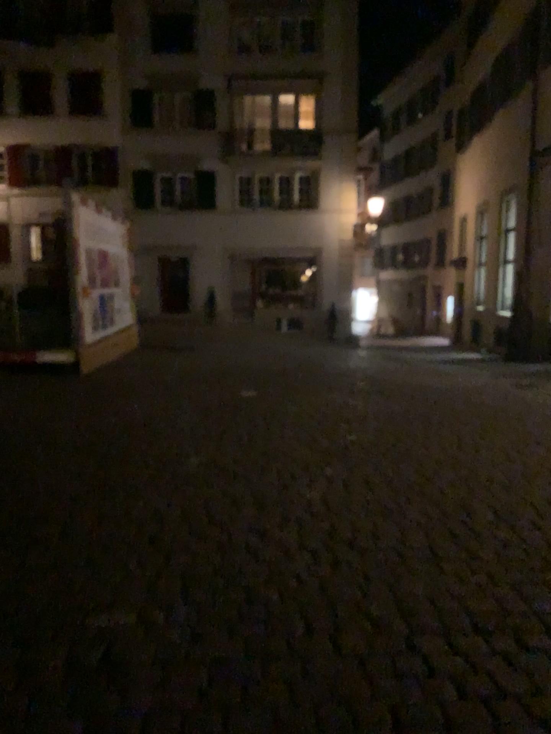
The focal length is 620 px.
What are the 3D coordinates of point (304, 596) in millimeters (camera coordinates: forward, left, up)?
(2723, -131, -1045)

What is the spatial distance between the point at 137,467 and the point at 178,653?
226cm

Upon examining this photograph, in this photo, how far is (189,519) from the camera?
3.55 metres

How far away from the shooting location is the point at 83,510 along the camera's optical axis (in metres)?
3.61

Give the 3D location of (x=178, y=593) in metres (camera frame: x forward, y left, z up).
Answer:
(2.73, 0.42, -1.03)

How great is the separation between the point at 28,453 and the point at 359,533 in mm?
2606

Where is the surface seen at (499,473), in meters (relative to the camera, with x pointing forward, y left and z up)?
(4.48, -1.63, -0.83)

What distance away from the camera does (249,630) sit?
245 centimetres

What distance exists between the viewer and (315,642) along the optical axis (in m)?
2.38

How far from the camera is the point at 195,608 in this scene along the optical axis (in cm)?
262

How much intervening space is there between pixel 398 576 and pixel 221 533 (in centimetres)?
98

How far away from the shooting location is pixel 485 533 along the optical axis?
344 cm

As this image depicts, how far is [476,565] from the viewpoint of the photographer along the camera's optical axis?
120 inches

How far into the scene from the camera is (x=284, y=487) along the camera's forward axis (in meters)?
4.14

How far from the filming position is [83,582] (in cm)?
279
